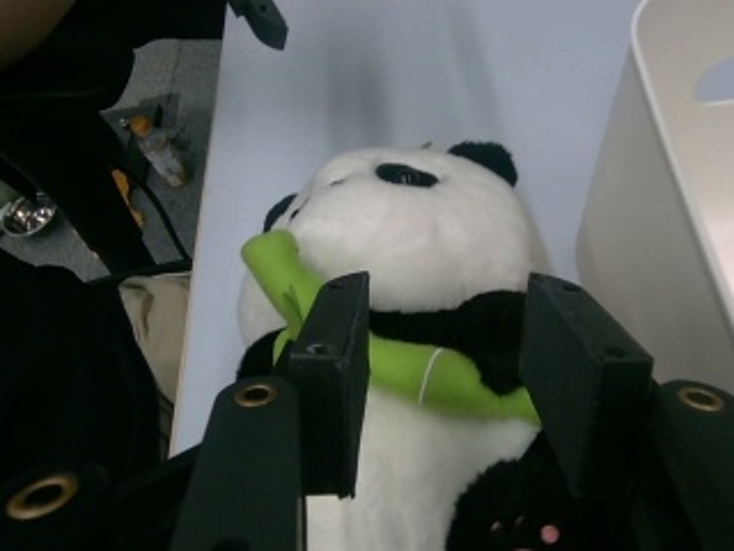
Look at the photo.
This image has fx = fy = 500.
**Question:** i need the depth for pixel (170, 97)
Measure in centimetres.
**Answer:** 149.5 centimetres

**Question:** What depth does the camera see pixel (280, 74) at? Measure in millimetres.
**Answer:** 408 millimetres

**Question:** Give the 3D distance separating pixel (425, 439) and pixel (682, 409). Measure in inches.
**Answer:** 3.7 inches

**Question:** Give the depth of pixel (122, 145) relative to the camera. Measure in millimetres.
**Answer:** 1349 millimetres

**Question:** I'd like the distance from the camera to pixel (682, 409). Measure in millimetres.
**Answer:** 63 millimetres

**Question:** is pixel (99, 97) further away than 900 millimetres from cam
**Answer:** no

